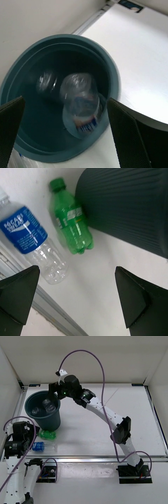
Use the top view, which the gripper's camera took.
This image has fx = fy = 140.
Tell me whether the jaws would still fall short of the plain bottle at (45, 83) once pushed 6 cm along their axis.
Yes.
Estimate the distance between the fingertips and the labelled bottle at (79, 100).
13.6 cm.
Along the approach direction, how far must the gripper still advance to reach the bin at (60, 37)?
16.1 cm.
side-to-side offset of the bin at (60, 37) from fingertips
Left by 1.5 cm.
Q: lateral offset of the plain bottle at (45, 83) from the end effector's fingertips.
Left by 5.6 cm.
